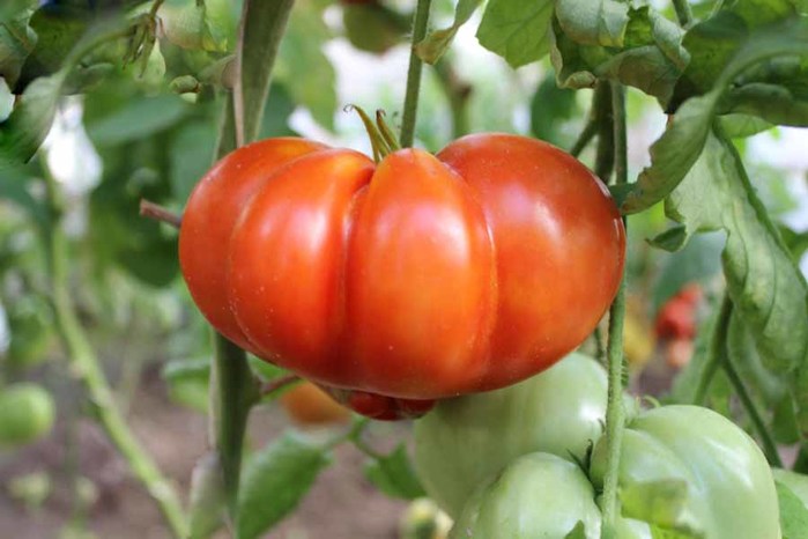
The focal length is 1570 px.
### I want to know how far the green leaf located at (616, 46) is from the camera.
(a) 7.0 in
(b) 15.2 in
b

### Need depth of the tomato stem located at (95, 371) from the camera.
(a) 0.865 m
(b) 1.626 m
a

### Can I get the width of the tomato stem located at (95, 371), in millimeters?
12 mm

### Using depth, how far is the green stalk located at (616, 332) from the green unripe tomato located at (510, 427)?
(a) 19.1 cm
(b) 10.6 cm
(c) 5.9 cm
c

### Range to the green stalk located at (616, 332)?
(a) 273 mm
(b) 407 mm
b

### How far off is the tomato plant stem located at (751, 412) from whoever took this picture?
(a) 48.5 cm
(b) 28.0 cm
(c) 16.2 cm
a

